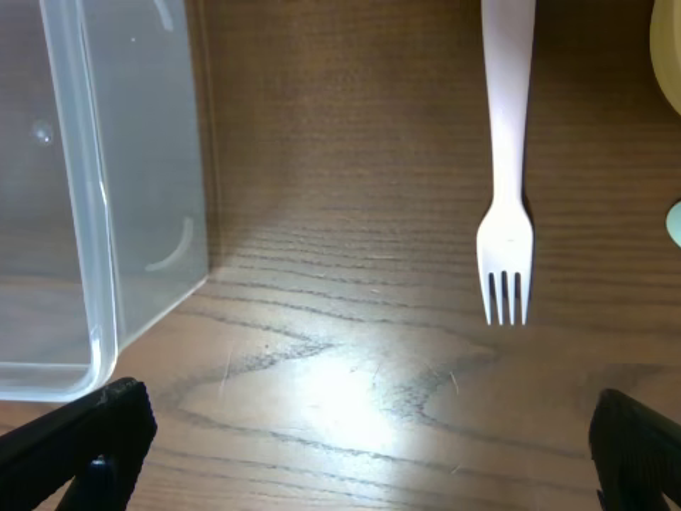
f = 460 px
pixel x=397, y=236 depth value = 0.224 meters
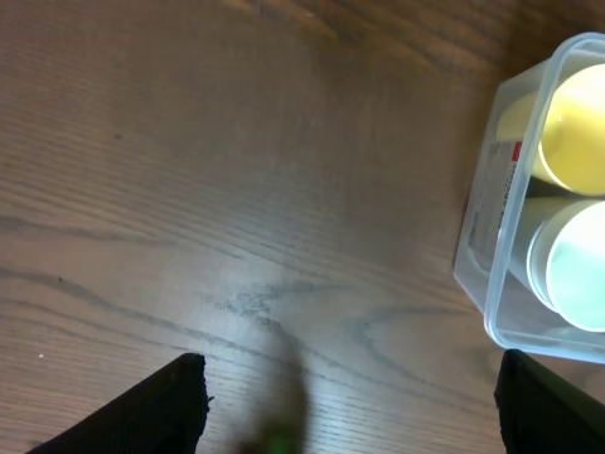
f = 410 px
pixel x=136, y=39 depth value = 0.302 meters
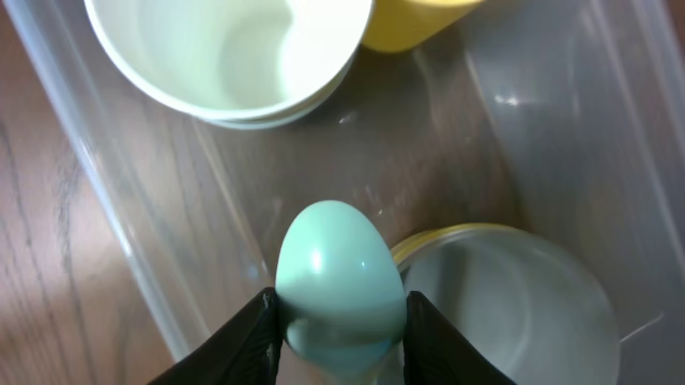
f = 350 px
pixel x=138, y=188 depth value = 0.199 meters
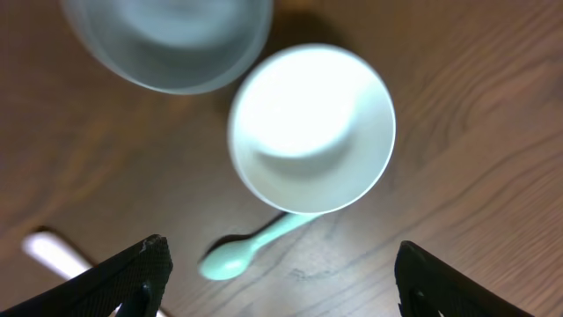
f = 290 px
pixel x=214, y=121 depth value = 0.232 meters
